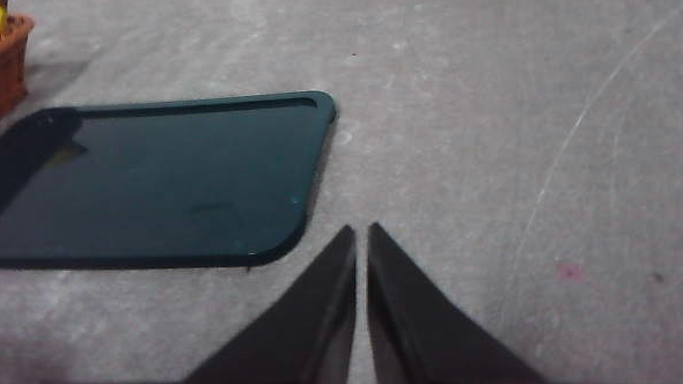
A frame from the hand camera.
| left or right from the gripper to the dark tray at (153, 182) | left |
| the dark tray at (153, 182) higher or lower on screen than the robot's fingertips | higher |
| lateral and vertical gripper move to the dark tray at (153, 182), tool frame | left: 13.6 centimetres, down: 9.3 centimetres |
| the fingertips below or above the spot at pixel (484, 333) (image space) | above |
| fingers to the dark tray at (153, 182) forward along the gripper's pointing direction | 20.3 centimetres |
